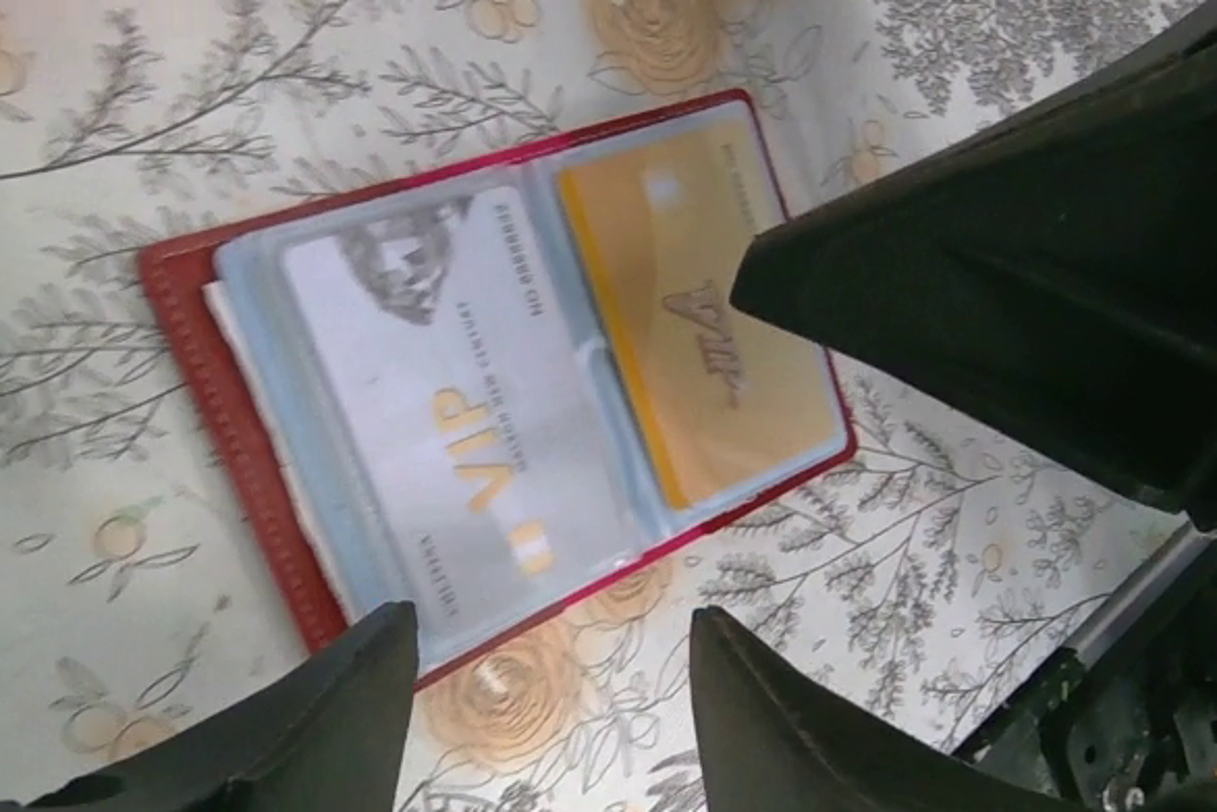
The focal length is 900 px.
Q1. What's the depth to the gold card at <669, 202>, in cm? Tell me briefly.
A1. I'd estimate 21.8 cm.

Q2. Please, the length of the pale VIP card at <424, 291>, in cm? Tell me briefly.
A2. 8.8 cm end to end.

Q3. The pale VIP card at <424, 291> — depth, in cm? Tell me briefly.
A3. The pale VIP card at <424, 291> sits about 18.5 cm away.

